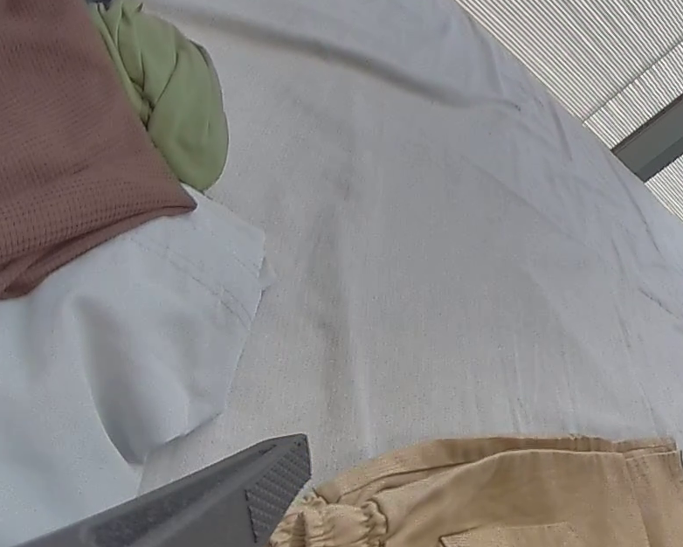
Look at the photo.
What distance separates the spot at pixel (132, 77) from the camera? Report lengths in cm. 22.7 centimetres from the camera.
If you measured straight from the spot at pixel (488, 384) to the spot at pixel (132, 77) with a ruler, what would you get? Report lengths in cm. Roughly 30.0 centimetres.
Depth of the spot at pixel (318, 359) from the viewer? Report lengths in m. It's about 0.264 metres away.
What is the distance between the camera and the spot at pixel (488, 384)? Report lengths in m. 0.324 metres, roughly.
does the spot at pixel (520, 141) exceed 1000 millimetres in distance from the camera No
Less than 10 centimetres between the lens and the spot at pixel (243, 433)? No
